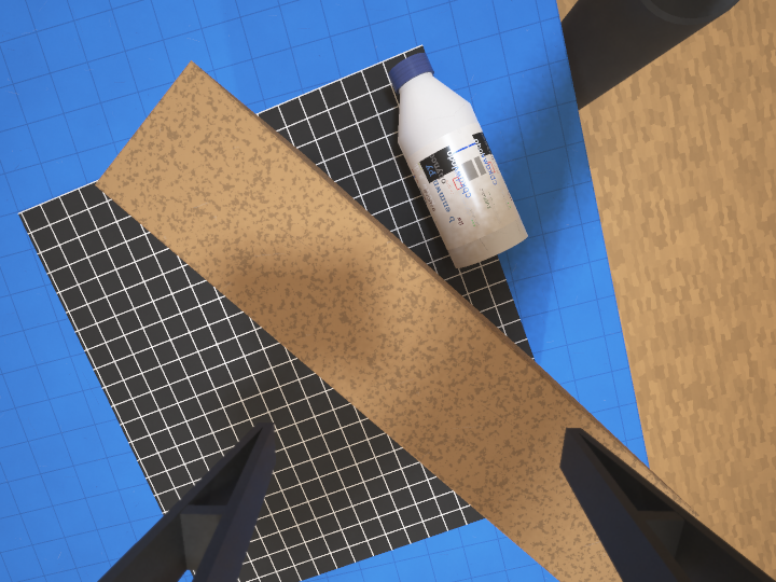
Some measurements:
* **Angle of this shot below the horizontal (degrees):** 82
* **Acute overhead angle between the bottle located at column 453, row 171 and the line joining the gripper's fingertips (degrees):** 63
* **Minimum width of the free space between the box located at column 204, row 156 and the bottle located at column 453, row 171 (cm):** 1.3
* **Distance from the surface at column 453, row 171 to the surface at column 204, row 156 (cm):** 17.8
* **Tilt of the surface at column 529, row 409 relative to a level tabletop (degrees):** 0
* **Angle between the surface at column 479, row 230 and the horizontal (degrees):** 12
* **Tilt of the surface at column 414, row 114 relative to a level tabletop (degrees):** 42
